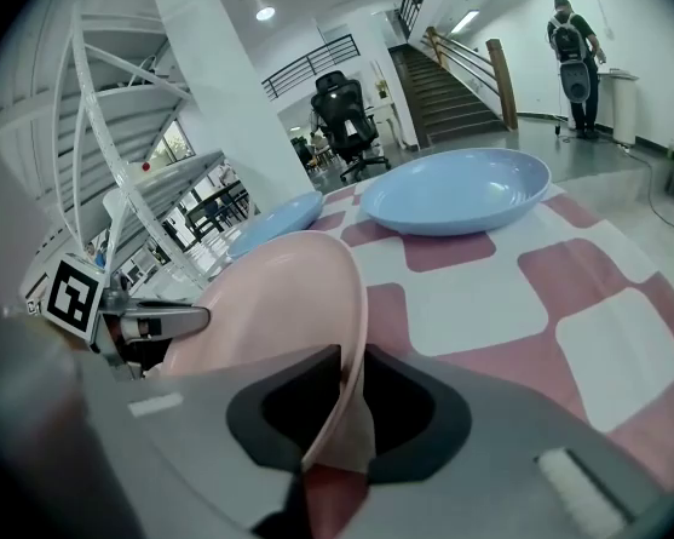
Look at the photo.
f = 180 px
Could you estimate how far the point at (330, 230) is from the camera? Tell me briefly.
Relative to the camera, the point at (330, 230) sits at a depth of 29.7 centimetres.
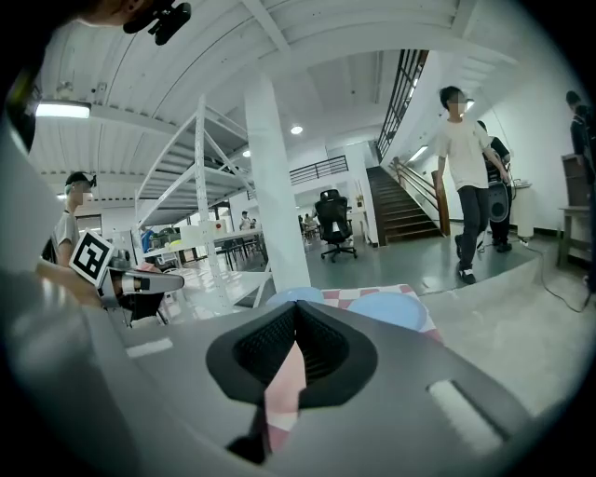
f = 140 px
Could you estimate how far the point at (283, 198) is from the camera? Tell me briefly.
Relative to the camera, the point at (283, 198) sits at a depth of 105.9 centimetres.
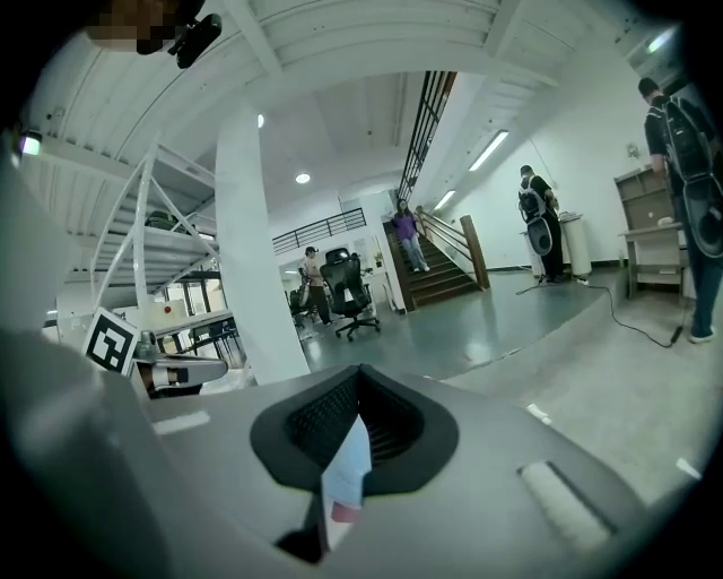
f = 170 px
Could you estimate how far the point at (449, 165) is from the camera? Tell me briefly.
Relative to the camera, the point at (449, 165) sits at a depth of 283.8 centimetres.
